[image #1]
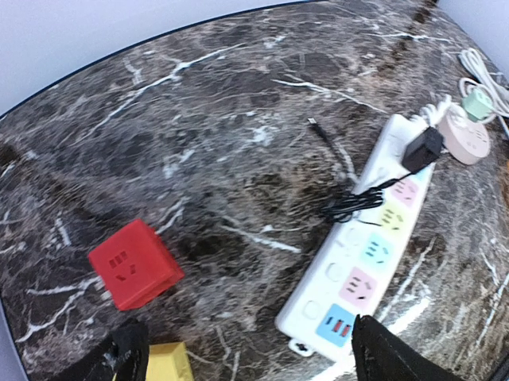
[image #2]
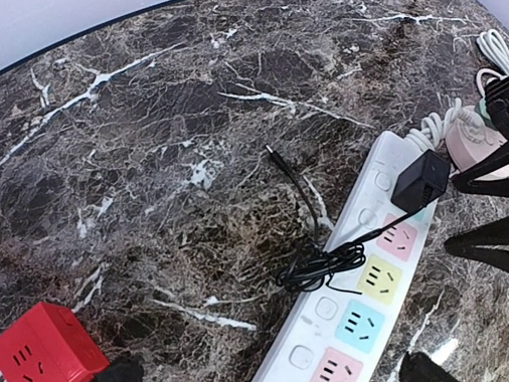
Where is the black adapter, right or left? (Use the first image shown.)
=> right
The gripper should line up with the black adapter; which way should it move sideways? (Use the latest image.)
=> right
